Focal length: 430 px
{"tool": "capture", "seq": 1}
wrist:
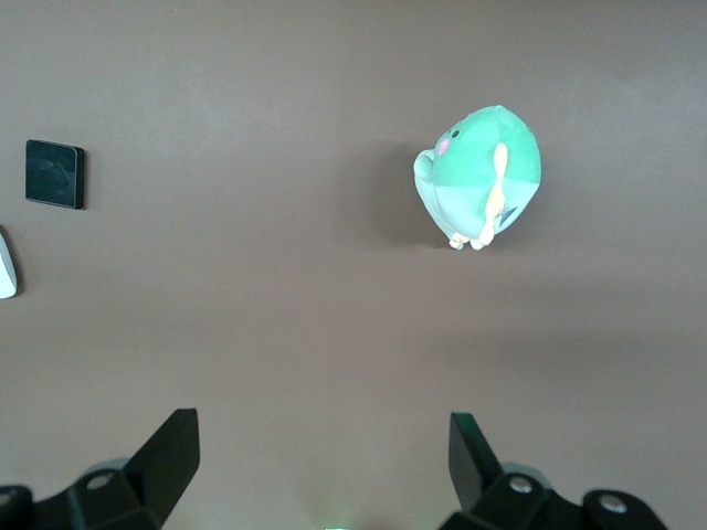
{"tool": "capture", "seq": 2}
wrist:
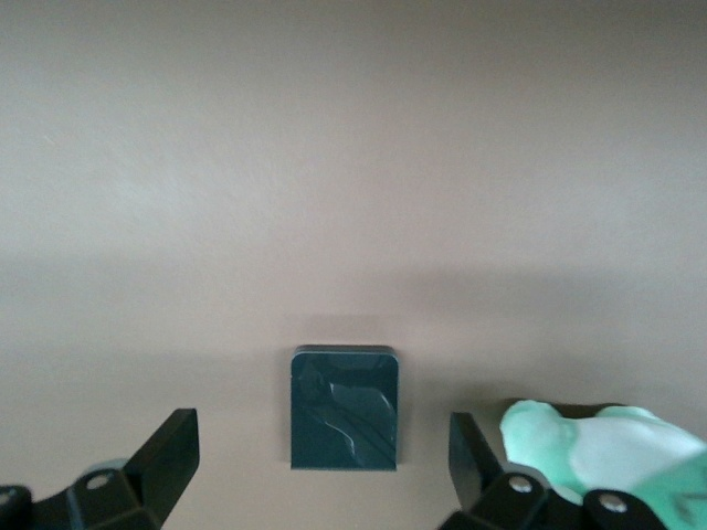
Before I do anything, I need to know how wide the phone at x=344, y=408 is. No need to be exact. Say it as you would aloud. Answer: seven centimetres
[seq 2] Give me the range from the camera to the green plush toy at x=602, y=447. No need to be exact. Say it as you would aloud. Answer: twenty-three centimetres
